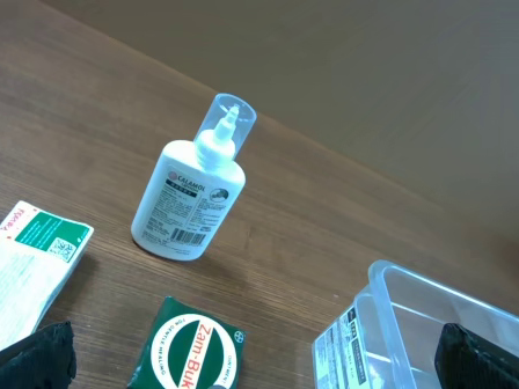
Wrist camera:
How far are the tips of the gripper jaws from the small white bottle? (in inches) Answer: 7.0 inches
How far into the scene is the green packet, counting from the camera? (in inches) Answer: 9.1 inches
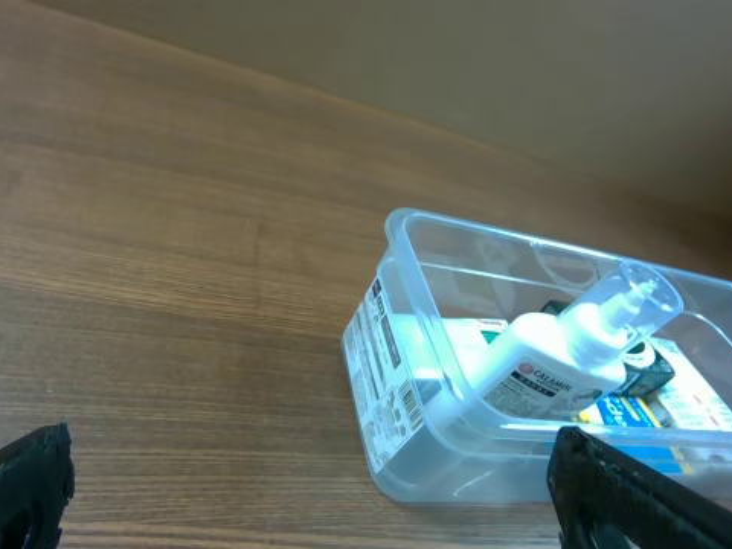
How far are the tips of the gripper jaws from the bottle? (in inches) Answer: 6.6 inches
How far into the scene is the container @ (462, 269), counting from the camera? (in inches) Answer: 11.9 inches
